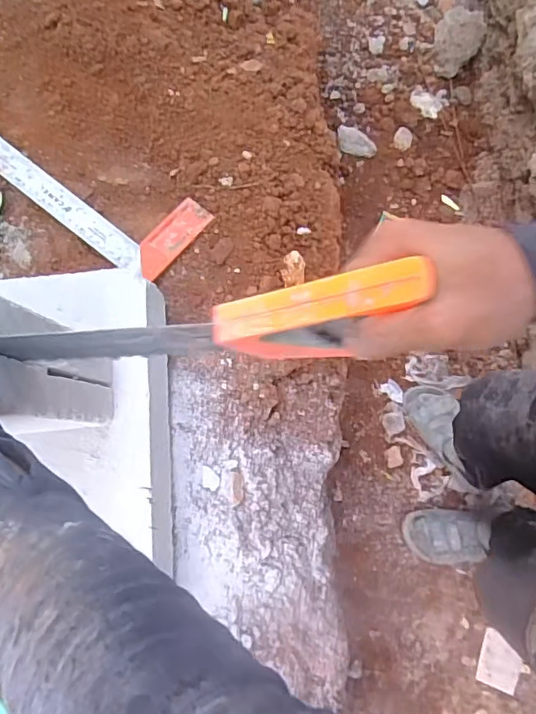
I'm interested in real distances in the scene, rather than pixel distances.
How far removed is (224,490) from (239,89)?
52.6cm

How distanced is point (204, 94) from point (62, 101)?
0.178m

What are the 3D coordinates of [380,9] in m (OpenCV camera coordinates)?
(0.291, -0.903, 1.375)

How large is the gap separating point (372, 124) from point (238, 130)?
789mm

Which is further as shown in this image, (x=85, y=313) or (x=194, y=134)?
(x=194, y=134)

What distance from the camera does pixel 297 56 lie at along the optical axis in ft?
2.731

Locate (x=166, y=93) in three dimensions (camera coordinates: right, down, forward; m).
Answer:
(-0.134, -0.347, 0.695)

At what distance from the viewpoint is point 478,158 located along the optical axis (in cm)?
133.8

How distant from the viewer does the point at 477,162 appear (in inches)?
52.70

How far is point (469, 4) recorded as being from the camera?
137.7 centimetres

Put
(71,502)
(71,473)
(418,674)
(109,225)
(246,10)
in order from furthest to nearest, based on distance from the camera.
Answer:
(418,674) → (246,10) → (109,225) → (71,473) → (71,502)

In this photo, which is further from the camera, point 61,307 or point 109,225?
point 109,225

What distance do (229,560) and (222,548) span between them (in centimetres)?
1.4

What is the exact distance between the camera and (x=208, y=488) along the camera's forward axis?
595mm

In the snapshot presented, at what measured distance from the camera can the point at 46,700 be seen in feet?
0.617

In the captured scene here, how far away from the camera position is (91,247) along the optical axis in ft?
2.012

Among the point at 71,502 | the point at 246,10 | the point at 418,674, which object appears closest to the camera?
the point at 71,502

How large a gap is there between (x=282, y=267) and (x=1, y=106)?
0.401 m

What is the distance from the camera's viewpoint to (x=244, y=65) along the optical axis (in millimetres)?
772

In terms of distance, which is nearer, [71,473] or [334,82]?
[71,473]

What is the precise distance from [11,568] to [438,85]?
148.8 cm

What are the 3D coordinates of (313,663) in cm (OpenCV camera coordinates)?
(4.8, 32.4, 60.6)

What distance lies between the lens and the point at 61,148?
24.96 inches
